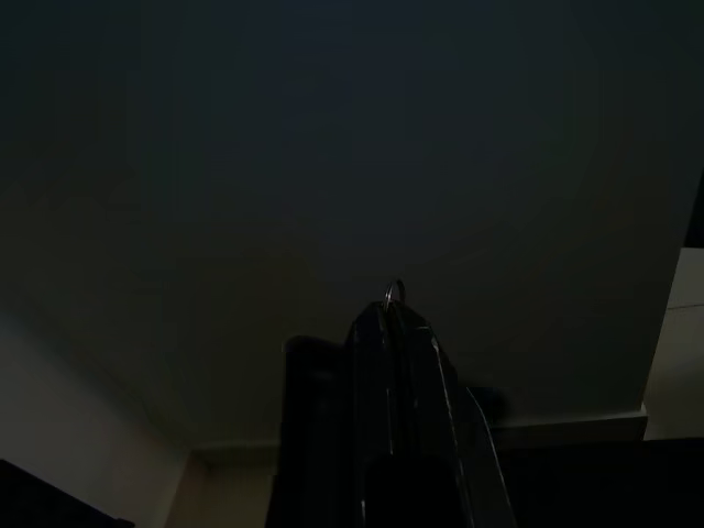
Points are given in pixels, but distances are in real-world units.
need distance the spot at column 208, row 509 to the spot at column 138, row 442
I'd say 19.5cm.
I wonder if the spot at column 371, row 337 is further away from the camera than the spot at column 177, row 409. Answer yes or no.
No.
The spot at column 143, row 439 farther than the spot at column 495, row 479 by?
77.7cm farther.
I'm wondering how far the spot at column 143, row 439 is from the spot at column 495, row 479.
Best guess: 93.4cm.
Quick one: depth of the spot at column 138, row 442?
Looks like 83.1cm.
